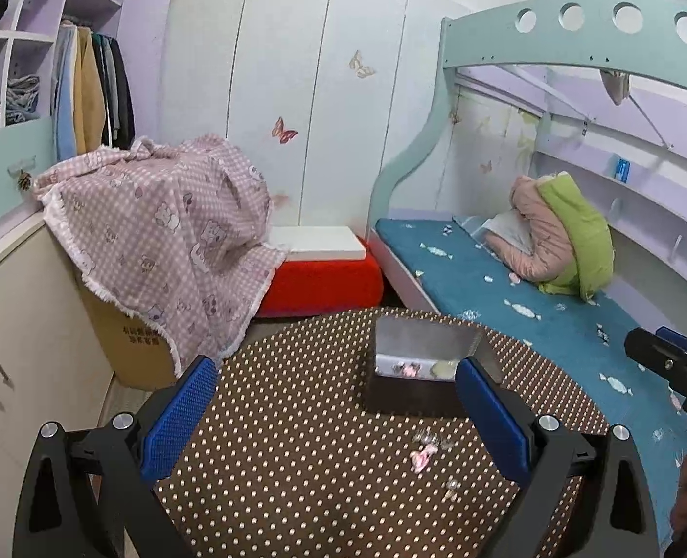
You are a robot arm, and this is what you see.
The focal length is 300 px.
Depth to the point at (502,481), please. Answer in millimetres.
229 millimetres
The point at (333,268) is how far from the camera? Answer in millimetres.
1335 millimetres
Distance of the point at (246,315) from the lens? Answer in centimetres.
110.6 centimetres
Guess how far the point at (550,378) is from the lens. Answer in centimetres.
36.0 centimetres
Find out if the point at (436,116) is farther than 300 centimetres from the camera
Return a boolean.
false
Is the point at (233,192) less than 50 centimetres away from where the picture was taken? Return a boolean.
false
